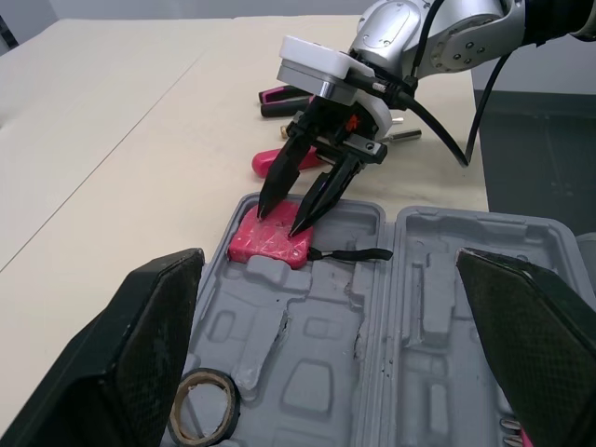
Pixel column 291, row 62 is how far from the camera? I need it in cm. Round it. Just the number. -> 21
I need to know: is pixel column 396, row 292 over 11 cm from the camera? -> Yes.
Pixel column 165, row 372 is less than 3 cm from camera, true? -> No.
